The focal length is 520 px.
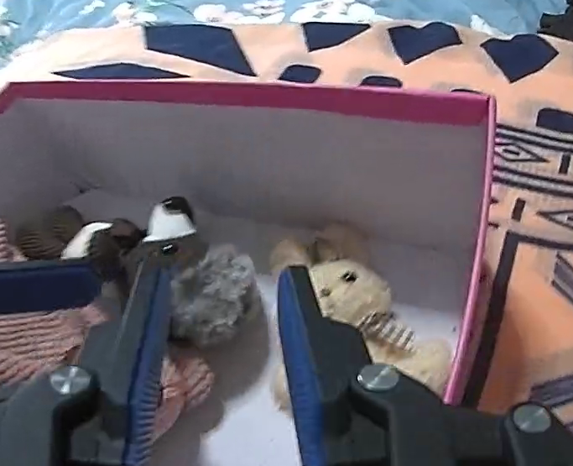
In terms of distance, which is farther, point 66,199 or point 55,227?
point 66,199

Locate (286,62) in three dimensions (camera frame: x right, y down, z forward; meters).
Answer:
(0.001, -0.138, 0.406)

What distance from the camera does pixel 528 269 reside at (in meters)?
0.248

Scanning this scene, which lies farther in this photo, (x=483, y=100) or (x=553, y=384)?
(x=553, y=384)

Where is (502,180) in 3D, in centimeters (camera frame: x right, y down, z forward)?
(12.9, -2.7, 28.6)

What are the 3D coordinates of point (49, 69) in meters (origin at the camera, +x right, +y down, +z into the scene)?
(-0.275, -0.187, 0.535)

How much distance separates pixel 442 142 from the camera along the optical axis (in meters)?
0.199

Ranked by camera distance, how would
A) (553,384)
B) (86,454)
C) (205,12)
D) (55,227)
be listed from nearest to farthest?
(86,454)
(553,384)
(55,227)
(205,12)

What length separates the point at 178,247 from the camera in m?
0.243

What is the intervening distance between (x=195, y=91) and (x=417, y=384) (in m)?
0.191

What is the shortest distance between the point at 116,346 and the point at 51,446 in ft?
0.093

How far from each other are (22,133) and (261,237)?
0.172 meters

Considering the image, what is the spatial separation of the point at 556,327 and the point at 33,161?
33.1 cm

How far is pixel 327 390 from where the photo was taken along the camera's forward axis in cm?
8.4

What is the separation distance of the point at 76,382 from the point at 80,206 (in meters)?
0.297

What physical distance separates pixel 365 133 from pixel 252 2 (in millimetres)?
552

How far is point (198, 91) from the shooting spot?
0.774ft

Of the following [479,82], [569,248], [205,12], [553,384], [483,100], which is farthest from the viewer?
[205,12]

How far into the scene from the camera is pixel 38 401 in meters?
0.072

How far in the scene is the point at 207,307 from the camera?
8.88 inches

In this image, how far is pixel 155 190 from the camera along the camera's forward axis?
32.1 centimetres

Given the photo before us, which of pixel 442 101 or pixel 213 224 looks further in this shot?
pixel 213 224

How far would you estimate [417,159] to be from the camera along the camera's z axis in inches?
8.34
